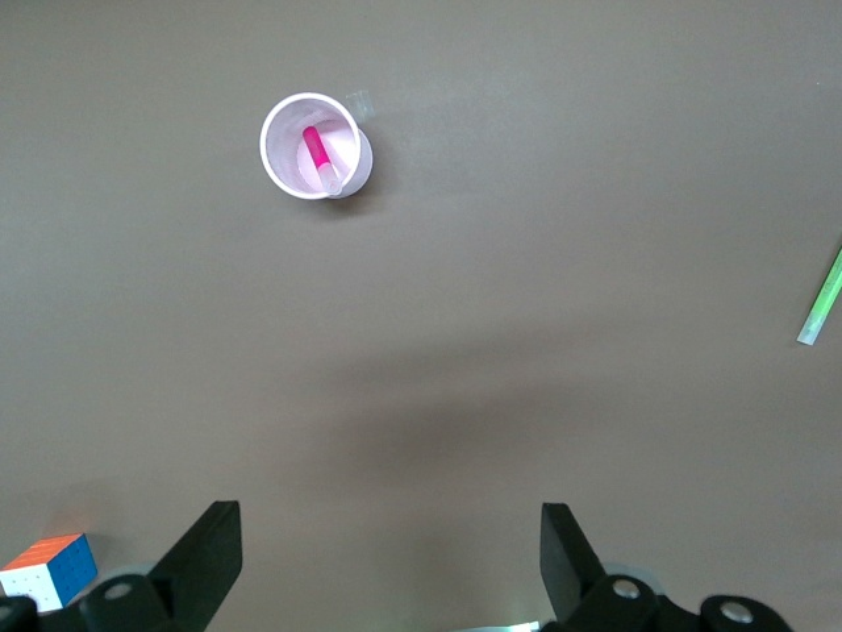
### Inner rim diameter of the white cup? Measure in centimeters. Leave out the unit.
8

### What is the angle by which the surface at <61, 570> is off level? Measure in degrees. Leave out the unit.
89

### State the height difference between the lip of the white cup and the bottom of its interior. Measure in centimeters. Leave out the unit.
9

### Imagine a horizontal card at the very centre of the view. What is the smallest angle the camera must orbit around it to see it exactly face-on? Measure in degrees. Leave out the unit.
11

